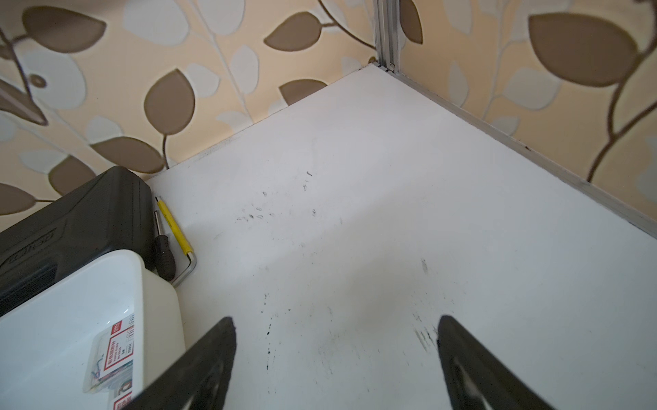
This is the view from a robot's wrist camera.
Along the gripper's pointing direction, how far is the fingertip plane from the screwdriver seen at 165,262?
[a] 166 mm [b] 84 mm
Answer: [a]
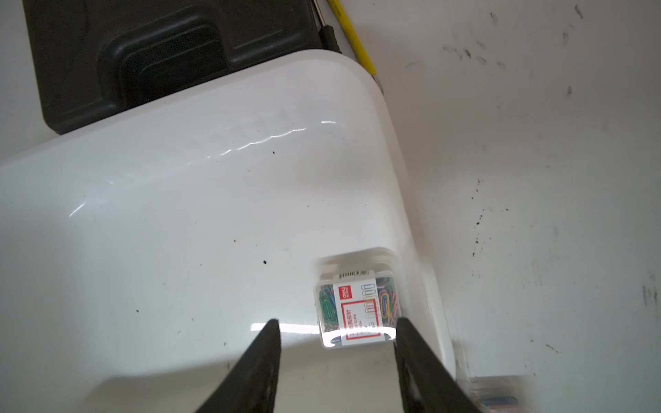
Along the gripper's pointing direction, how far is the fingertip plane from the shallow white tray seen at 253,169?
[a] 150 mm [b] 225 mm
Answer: [a]
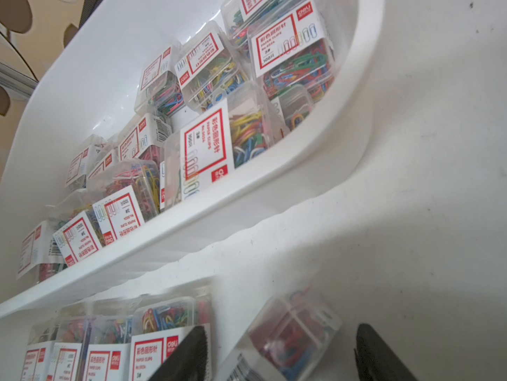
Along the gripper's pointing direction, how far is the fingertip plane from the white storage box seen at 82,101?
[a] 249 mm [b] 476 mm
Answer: [a]
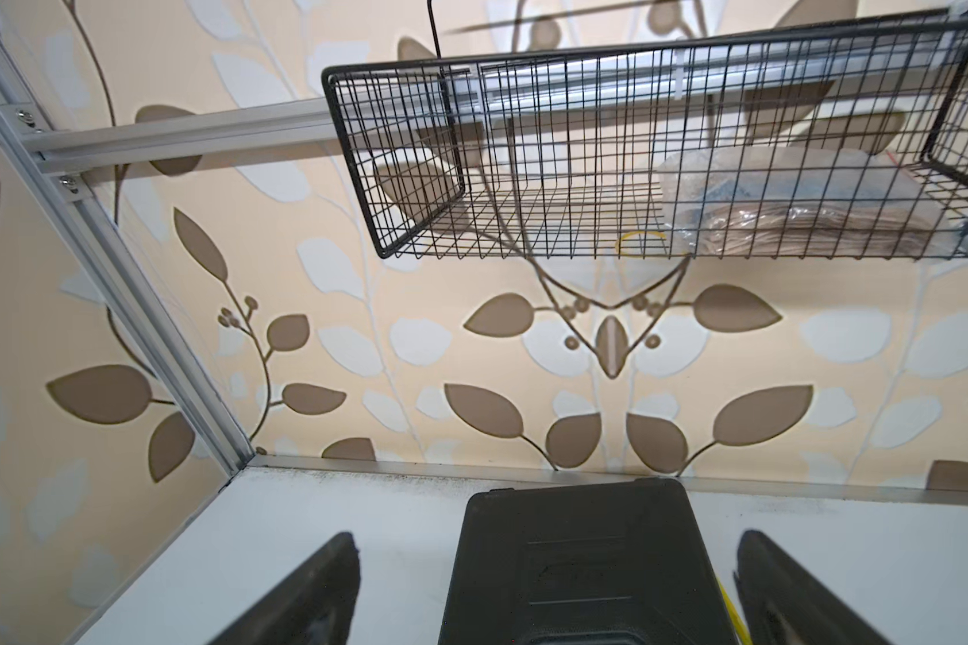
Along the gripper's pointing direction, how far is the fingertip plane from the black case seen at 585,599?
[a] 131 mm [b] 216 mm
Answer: [a]
